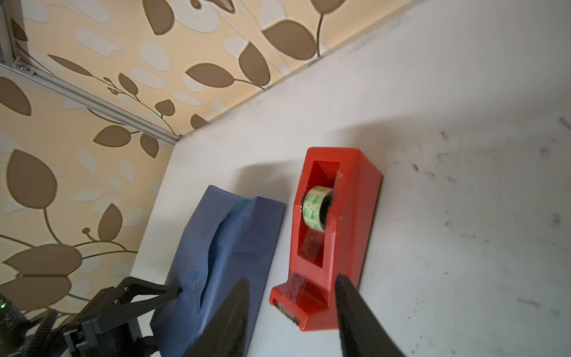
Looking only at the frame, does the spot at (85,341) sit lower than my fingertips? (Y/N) Y
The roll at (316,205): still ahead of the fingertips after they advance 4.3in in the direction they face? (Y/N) N
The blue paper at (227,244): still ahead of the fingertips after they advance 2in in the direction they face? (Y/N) Y
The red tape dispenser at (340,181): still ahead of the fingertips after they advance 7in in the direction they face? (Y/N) N
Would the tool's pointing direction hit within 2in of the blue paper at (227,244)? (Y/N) N
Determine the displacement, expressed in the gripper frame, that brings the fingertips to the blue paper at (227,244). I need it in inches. left by 3in / down by 3in / forward by 4in
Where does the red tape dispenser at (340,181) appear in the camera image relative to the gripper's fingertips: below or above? above
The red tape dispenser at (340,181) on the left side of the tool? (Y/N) N
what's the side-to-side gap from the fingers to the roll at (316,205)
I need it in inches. right by 1in
